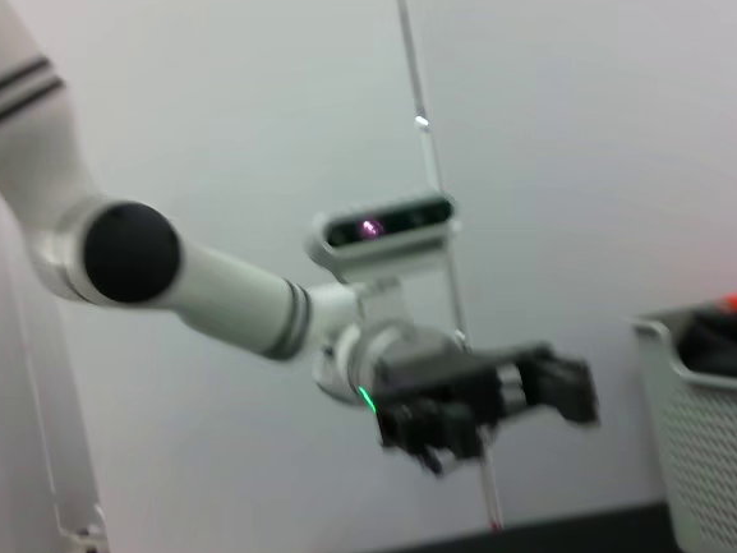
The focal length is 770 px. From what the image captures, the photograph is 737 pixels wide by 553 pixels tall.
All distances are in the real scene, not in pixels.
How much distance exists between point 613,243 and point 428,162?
18.3cm

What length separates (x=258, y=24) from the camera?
0.639 m

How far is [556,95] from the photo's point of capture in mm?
678

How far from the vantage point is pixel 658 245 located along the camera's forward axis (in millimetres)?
697

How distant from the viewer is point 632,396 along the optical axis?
2.291 ft

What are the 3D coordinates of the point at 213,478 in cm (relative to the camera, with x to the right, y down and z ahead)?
(-13.2, 17.3, 66.5)

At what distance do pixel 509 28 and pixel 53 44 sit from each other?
0.372 meters

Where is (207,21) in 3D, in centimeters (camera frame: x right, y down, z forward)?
(-13.0, -20.6, 63.3)

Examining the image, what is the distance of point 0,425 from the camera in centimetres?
97.8

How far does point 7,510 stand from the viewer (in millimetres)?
986

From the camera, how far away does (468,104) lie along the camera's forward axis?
2.189 feet

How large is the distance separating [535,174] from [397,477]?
0.294 meters

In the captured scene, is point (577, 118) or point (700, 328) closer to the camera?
point (700, 328)

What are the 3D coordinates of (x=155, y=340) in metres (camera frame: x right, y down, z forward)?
(-0.178, 0.053, 0.651)

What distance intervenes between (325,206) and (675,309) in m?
0.301

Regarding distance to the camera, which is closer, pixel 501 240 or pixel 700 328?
pixel 700 328

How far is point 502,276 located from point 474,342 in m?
0.064

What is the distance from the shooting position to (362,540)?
2.237ft

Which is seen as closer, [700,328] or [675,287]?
[700,328]

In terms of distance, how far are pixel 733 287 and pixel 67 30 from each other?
0.611m

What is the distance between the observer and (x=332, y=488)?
2.226 ft
